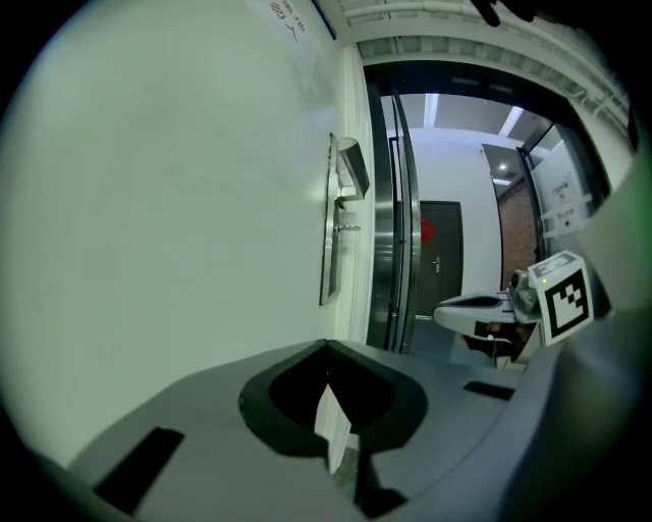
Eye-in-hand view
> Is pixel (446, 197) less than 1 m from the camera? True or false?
false
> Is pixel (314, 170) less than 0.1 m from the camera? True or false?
false
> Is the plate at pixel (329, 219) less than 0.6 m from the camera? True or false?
true
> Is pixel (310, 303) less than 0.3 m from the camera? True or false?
true
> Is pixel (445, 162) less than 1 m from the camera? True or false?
false
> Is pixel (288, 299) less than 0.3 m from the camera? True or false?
true
